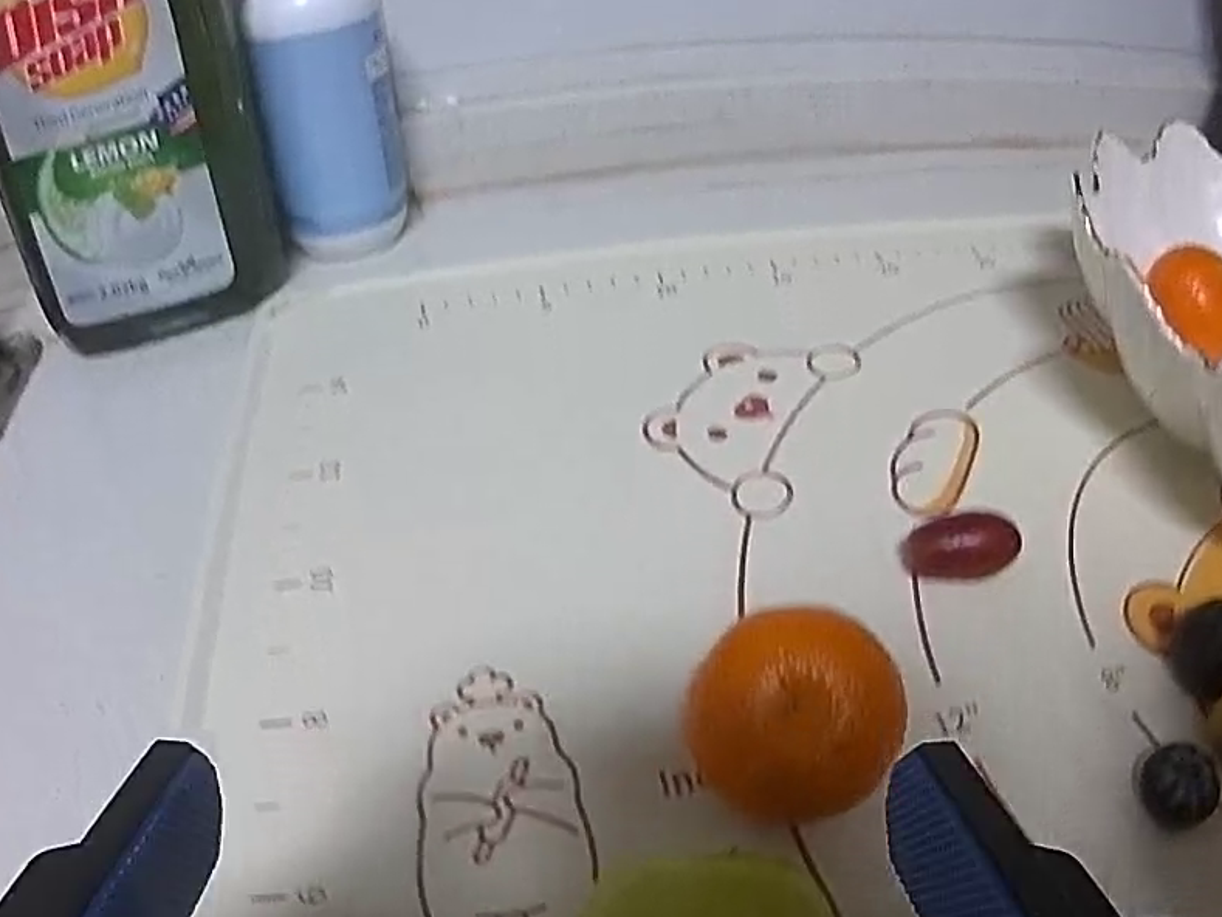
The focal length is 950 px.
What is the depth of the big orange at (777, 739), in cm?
20.0
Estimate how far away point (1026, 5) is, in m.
0.454
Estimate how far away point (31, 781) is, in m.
0.225
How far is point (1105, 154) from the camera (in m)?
0.319
